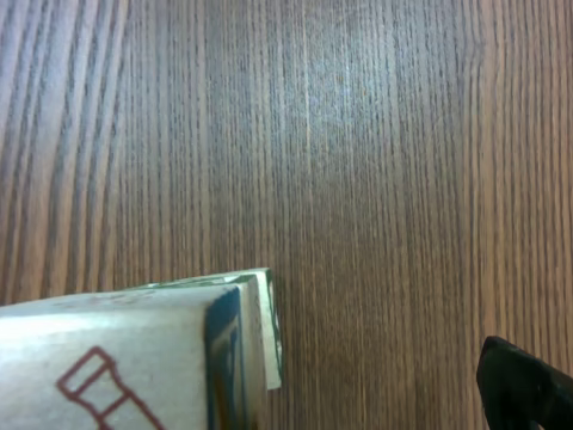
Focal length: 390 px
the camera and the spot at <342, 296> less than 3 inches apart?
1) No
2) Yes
1) No
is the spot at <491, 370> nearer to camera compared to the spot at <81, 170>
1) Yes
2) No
1) Yes
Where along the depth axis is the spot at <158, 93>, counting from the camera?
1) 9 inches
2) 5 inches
2) 5 inches
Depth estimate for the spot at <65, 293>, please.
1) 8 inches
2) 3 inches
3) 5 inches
3) 5 inches
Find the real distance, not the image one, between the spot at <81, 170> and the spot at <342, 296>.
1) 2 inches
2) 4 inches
2) 4 inches
